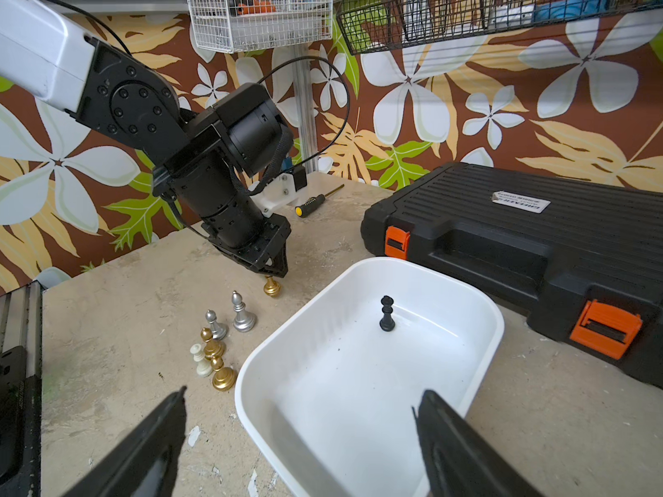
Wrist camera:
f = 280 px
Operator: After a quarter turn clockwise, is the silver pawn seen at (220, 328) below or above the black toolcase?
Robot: above
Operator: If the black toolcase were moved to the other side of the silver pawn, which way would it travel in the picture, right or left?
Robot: left
